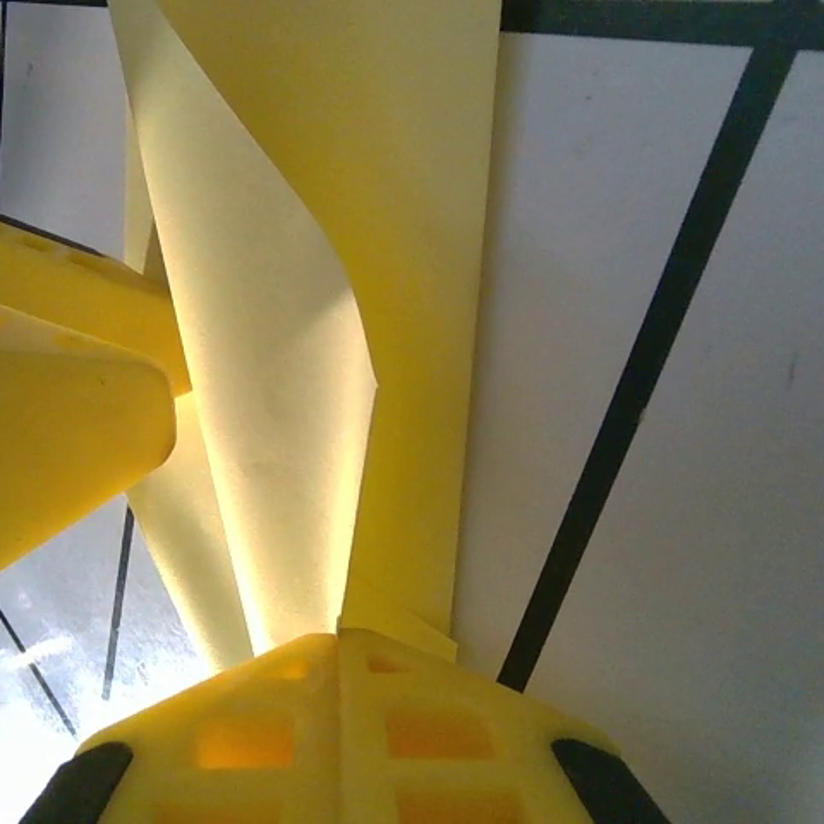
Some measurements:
What lateral and vertical jog brings the TCP onto the line toward the paper at (x=289, y=344)?
left 0.3 inches, then up 1.6 inches

What distance is the paper at (x=289, y=344) from the camera at?
~3.6 inches

